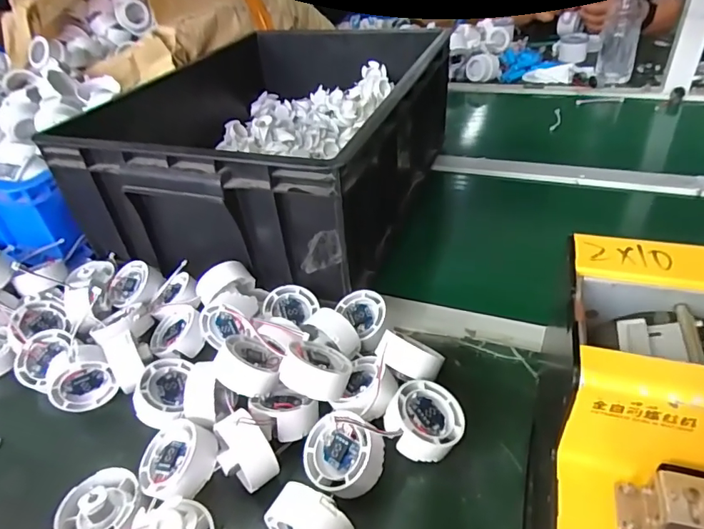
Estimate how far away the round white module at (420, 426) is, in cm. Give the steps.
Endpoints: (383, 420), (465, 421)
Physical size ~ 6.1 cm
Apparent size = sqrt((465 - 383)**2 + (421 - 420)**2) = 82 px
Focal length ~ 480 px
Depth = focal length * physical size / apparent size = 480 * 6.1 / 82 = 35.7 cm
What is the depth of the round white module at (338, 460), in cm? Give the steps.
Endpoints: (344, 411), (345, 499)
Physical size ~ 6.4 cm
Apparent size = sqrt((345 - 344)**2 + (499 - 411)**2) = 88 px
Depth = focal length * physical size / apparent size = 480 * 6.4 / 88 = 34.9 cm
